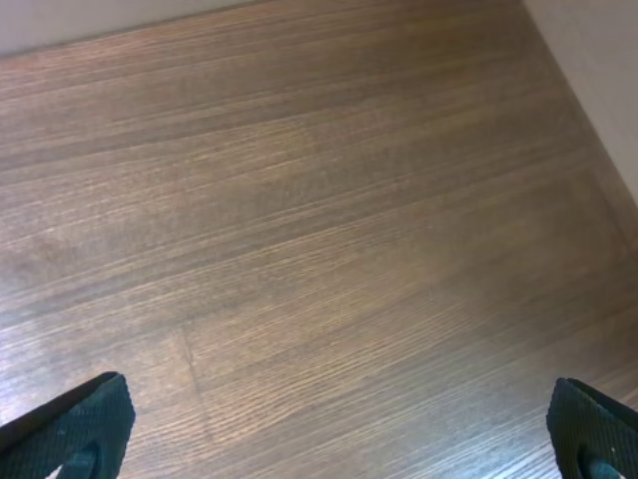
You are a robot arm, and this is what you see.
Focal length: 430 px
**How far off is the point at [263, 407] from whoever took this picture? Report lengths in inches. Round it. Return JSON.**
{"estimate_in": 14}

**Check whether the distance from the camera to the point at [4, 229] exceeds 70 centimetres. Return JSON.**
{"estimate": false}

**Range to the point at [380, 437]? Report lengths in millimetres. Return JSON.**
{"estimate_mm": 360}

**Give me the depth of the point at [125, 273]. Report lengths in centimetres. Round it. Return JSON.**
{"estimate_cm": 37}

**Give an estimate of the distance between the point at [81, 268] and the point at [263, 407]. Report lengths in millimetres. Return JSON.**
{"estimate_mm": 188}

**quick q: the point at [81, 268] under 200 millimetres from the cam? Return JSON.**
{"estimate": false}

